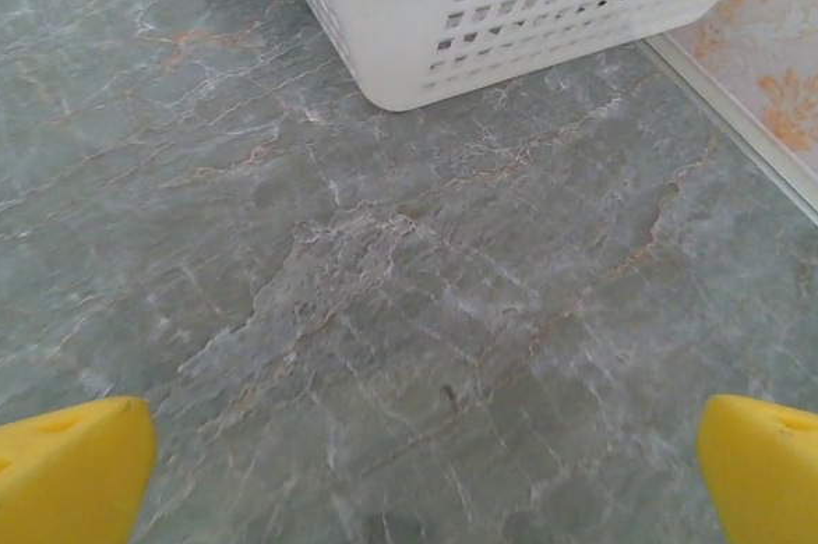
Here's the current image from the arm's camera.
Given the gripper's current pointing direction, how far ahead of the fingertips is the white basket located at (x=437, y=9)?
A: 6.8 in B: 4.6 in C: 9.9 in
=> B
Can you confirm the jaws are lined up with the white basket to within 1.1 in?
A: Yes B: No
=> B
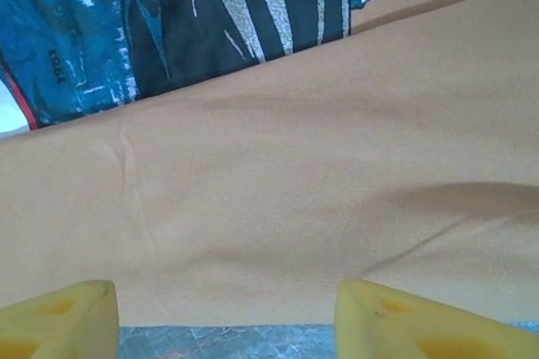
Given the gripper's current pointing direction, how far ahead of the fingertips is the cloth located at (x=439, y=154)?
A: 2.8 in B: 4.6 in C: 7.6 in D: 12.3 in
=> A
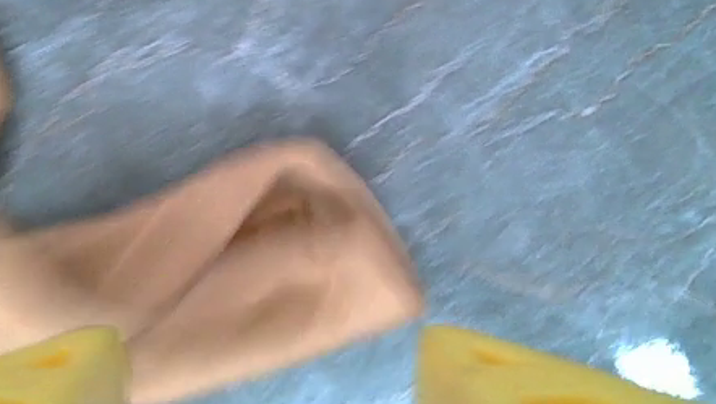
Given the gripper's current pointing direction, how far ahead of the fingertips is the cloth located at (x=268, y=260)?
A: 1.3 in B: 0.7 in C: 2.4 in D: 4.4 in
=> C
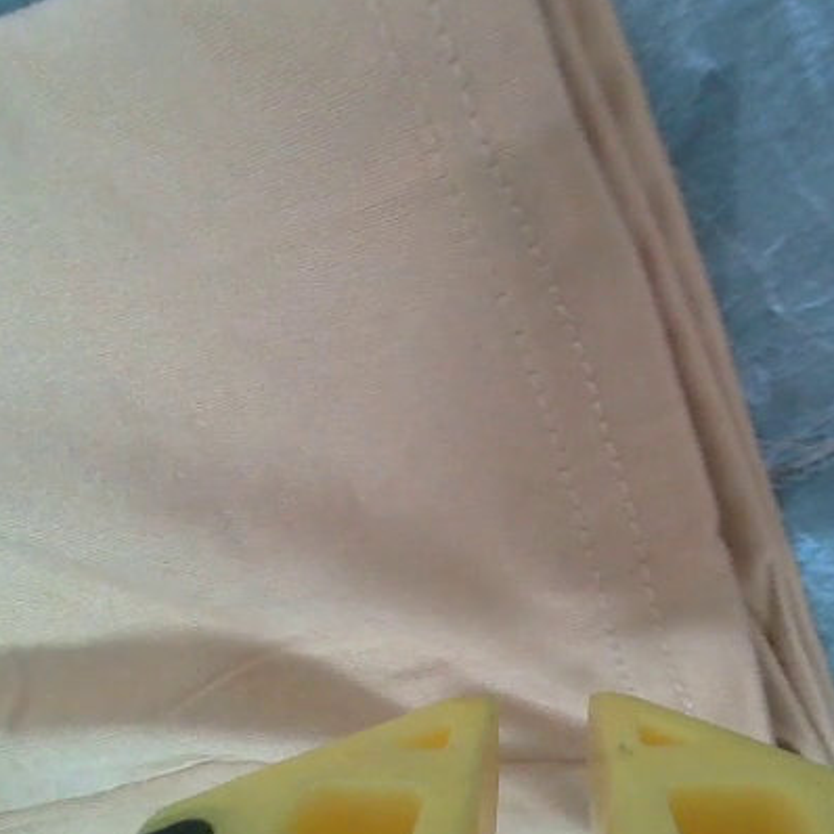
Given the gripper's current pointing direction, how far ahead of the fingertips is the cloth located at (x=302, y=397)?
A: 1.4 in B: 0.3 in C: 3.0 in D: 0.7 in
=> A
